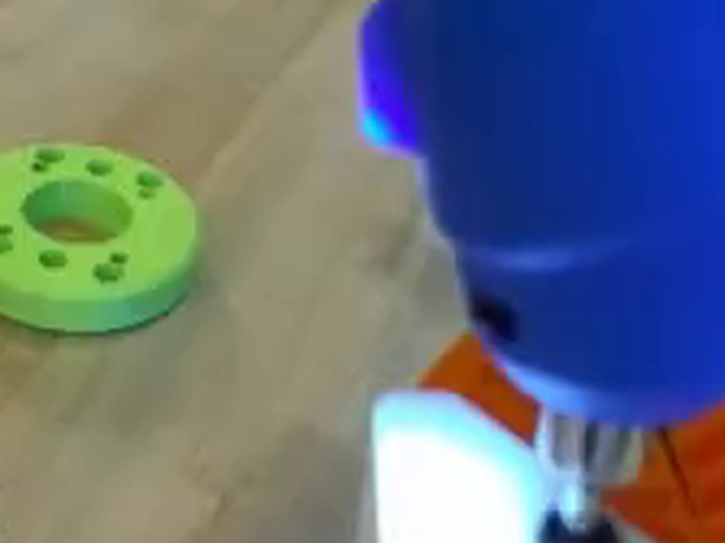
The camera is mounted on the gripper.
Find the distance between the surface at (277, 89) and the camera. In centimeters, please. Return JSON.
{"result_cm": 55.4}
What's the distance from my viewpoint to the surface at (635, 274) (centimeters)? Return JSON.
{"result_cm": 10.1}
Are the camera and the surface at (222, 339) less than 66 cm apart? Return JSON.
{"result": true}
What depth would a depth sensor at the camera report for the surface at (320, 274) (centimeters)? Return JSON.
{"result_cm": 45.2}
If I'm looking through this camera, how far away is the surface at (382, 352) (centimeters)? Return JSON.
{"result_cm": 42.5}
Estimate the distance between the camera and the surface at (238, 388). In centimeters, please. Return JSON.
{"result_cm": 39.5}
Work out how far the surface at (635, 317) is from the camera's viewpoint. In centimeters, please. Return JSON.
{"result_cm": 10.4}
